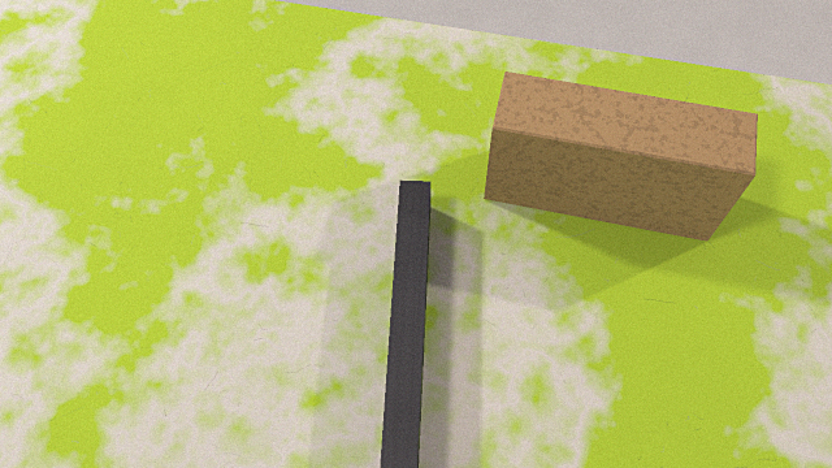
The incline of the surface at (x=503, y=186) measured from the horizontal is 90°.
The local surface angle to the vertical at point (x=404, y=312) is 90°.
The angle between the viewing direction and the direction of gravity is 27°.
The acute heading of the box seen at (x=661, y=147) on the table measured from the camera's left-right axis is 13°.
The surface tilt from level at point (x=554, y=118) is 0°.
